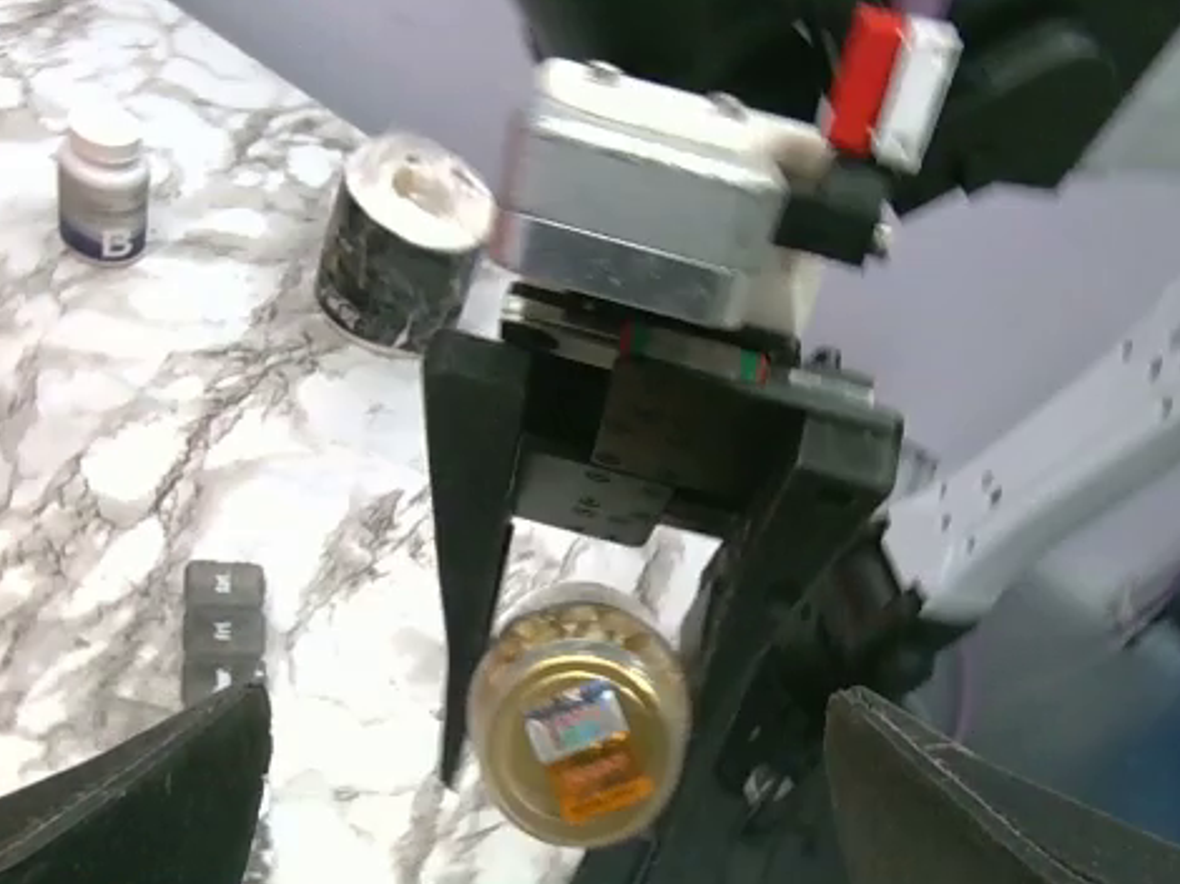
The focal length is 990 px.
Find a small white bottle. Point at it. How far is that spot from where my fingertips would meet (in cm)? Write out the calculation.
Where the fingertips would meet: at (544, 706), depth: about 14.9 cm
Small white bottle: at (106, 182), depth: about 57.6 cm
Forward = object depth - fingertip depth = 57.6 - 14.9 = 42.7 cm
Right of the fingertips: about -27.7 cm
Down from the fingertips: about -25.5 cm
Straight-line distance = sqrt(forward^2 + right^2 + down^2) = sqrt(42.7^2 + (-27.7)^2 + (-25.5)^2) = 56.9 cm
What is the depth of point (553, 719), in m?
0.19
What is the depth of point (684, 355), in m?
0.20
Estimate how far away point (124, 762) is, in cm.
10.8
